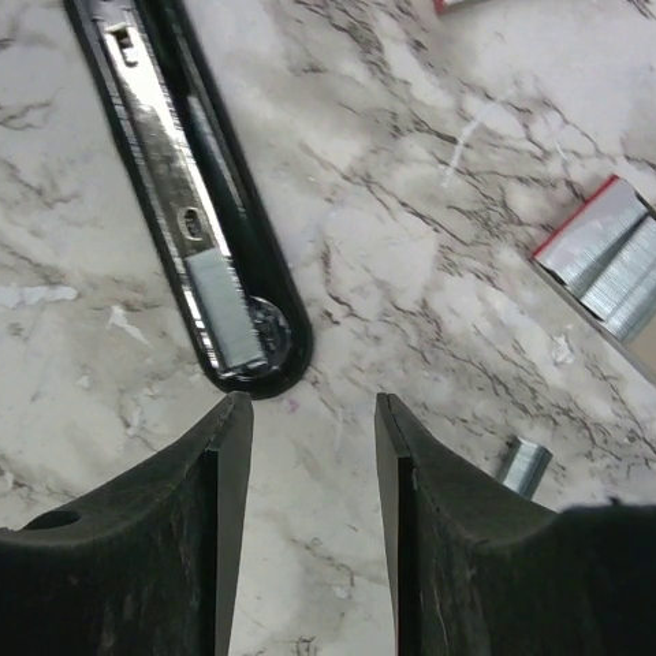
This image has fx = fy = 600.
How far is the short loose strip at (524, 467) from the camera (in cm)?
21.8
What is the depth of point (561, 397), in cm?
21.6
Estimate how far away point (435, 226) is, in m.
0.21
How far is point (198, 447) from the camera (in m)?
0.10
